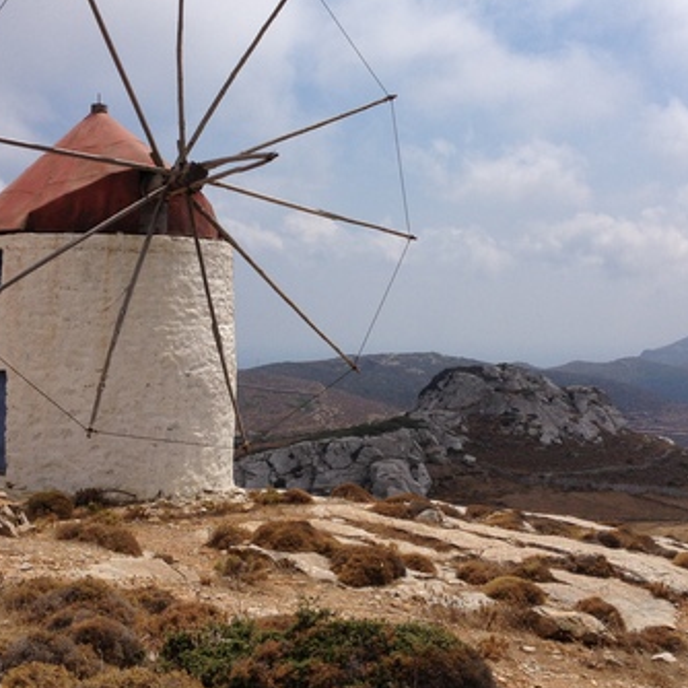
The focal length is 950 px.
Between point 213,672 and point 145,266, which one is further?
point 145,266

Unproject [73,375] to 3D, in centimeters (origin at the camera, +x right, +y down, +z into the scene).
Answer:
(-514, 59, 1829)

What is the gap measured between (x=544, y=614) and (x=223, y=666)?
497 centimetres

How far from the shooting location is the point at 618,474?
44720 mm

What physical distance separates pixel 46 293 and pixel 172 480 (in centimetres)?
435

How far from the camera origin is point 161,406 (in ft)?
61.0

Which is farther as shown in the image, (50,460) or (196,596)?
(50,460)

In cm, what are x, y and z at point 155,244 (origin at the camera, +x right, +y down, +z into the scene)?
(-370, -196, 1863)

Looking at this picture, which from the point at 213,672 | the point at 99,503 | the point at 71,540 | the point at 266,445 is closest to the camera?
the point at 213,672

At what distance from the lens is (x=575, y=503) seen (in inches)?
1521

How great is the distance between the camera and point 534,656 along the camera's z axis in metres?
11.0

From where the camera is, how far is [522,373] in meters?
53.2

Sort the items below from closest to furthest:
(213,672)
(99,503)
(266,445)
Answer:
(213,672)
(99,503)
(266,445)

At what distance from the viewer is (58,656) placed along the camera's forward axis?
347 inches

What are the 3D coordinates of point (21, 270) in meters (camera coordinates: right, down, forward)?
(-6.34, -1.44, 18.74)

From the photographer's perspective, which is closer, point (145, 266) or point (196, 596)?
point (196, 596)

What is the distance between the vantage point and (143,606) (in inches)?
440

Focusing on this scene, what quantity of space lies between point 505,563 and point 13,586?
774 centimetres

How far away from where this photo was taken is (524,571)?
48.5 feet

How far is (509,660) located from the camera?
35.1 feet

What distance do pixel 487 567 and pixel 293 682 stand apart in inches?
268

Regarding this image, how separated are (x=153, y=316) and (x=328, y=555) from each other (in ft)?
20.6

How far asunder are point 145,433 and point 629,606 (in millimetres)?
9260
